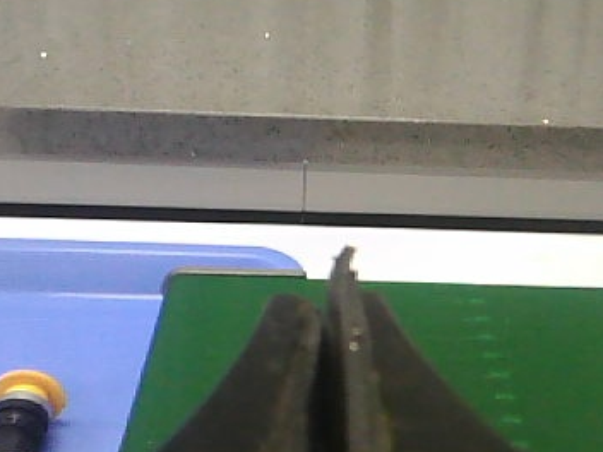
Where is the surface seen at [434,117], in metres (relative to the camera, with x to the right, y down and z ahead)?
(0.100, -0.082, 0.625)

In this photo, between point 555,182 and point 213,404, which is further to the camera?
point 555,182

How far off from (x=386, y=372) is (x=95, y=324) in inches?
18.82

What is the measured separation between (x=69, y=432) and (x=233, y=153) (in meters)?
0.244

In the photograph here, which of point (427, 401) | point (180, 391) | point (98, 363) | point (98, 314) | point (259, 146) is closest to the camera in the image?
point (427, 401)

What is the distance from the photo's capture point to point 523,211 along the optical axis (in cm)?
66.2

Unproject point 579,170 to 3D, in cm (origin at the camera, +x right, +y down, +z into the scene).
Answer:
(21.3, -4.3, 63.7)

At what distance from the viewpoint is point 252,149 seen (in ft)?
2.073

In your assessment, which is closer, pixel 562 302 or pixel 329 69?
pixel 562 302

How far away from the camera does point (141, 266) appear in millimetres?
566

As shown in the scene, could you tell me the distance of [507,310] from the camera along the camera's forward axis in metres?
0.457

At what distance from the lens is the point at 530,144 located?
2.053ft

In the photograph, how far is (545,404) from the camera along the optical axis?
0.396 metres

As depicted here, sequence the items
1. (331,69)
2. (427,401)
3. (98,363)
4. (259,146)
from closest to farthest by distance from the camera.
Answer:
(427,401)
(98,363)
(259,146)
(331,69)

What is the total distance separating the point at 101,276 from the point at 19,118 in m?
0.143

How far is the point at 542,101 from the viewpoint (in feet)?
2.159

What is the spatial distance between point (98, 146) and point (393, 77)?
0.246 meters

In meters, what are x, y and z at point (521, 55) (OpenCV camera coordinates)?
(0.203, -0.157, 0.760)

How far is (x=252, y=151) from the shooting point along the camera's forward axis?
0.633 metres

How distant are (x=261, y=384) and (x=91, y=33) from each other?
727 millimetres

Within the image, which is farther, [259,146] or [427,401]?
[259,146]

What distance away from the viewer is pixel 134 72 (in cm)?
68.5

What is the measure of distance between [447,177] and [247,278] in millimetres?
230
